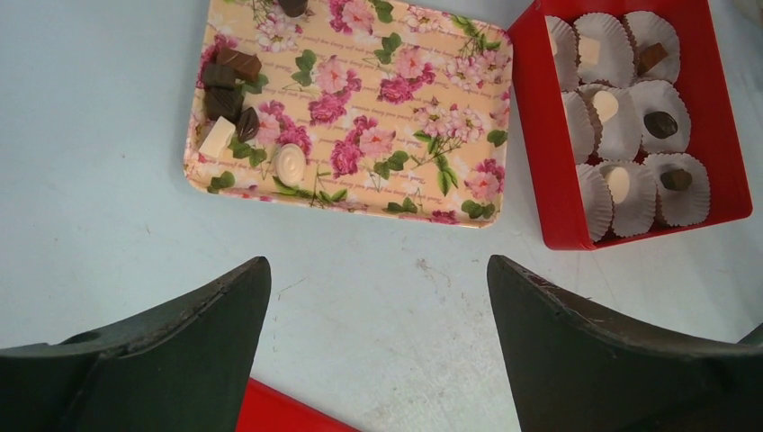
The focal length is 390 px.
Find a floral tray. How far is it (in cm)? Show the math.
Location: (380, 89)
Opposite edges: (197, 84), (506, 123)
Span in the image = sqrt((506 - 197)**2 + (123 - 84)**2) = 311 px
True span ~ 29.7 cm
Depth = focal length * true span / span in the image = 390 * 29.7 / 311 = 37.2 cm
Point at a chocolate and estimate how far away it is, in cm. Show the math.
Location: (660, 123)
Opposite edges: (647, 130), (673, 118)
Span in the image = sqrt((673 - 647)**2 + (130 - 118)**2) = 29 px
True span ~ 3.0 cm
Depth = focal length * true span / span in the image = 390 * 3.0 / 29 = 40.3 cm
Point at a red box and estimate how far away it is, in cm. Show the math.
Location: (700, 85)
Opposite edges: (523, 133), (727, 92)
Span in the image = sqrt((727 - 523)**2 + (133 - 92)**2) = 208 px
True span ~ 21.5 cm
Depth = focal length * true span / span in the image = 390 * 21.5 / 208 = 40.3 cm
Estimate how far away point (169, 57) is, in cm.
34.8
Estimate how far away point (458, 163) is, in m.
0.392
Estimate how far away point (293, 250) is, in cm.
35.6
